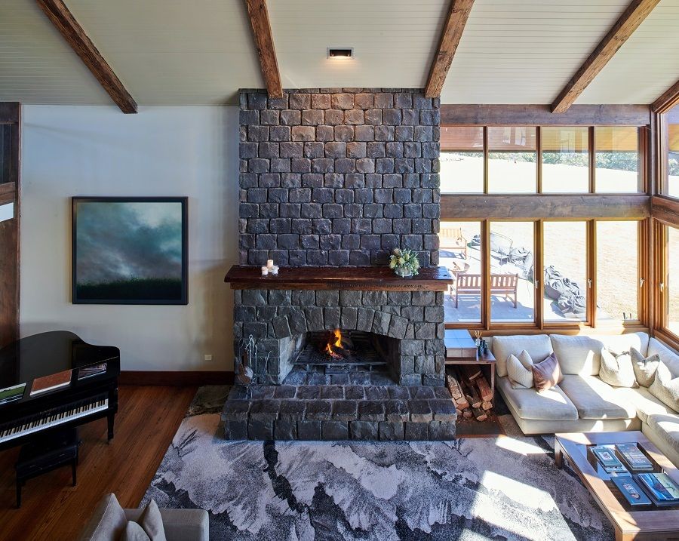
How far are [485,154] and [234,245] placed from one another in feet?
11.7

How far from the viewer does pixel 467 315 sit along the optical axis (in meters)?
7.01

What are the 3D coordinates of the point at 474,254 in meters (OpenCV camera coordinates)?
(1.86, -0.22, 6.94)

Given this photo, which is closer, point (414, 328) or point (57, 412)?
point (57, 412)

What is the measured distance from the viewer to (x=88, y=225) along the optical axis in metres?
6.54

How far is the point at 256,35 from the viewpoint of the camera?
5.00 m

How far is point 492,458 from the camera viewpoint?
17.1ft

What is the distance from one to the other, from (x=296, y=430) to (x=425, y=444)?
4.63 ft

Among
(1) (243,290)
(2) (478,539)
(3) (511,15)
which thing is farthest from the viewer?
(1) (243,290)

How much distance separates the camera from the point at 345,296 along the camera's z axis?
19.1ft

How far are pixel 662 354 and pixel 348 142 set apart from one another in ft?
15.4

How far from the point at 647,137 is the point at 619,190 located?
76 centimetres

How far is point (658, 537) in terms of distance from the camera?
153 inches

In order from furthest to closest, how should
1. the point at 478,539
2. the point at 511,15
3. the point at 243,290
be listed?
the point at 243,290, the point at 511,15, the point at 478,539

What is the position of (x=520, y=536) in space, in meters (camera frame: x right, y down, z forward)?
(1.49, 2.19, 4.13)

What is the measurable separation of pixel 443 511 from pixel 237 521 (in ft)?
5.90

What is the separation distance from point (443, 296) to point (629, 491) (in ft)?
8.44

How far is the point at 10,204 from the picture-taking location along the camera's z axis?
20.9ft

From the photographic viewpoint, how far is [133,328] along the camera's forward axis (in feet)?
22.0

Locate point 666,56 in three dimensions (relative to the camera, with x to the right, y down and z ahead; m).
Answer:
(3.71, -2.43, 5.68)

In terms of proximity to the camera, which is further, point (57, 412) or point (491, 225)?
point (491, 225)

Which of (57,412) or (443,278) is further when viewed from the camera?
(443,278)

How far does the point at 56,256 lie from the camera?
21.7 feet
